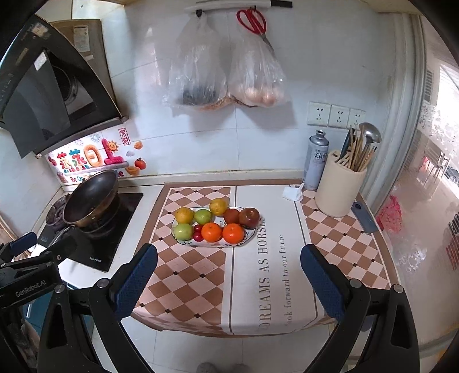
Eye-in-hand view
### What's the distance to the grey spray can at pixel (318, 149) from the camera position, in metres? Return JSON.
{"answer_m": 0.560}

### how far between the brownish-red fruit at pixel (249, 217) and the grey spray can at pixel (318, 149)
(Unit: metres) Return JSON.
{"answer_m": 0.347}

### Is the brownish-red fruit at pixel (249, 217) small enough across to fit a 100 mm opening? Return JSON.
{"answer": true}

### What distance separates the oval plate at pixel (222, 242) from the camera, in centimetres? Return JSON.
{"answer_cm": 53.2}

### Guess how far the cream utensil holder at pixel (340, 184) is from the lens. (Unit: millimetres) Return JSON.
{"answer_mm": 484}

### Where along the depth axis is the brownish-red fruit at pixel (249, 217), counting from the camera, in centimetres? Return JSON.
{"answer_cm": 51.1}

